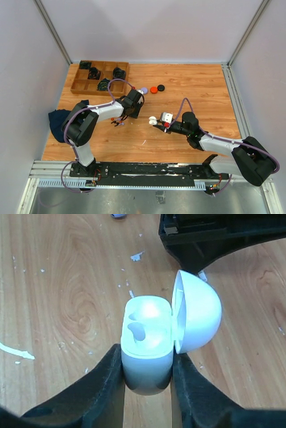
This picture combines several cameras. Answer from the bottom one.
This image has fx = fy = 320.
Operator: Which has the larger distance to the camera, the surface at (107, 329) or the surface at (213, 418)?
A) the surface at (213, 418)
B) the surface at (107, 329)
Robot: B
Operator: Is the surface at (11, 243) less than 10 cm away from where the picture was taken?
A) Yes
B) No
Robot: B
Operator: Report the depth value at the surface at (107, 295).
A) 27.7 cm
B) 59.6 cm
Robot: A
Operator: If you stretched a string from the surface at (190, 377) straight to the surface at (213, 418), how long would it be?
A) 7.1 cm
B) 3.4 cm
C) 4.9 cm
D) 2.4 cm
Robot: B
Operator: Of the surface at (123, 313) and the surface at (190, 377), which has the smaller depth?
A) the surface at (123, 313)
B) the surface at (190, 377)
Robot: B
